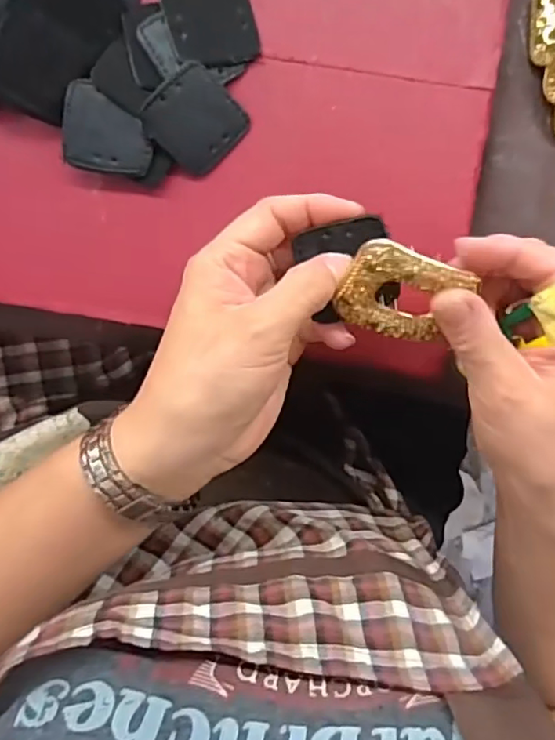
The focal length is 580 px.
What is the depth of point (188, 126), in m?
0.297
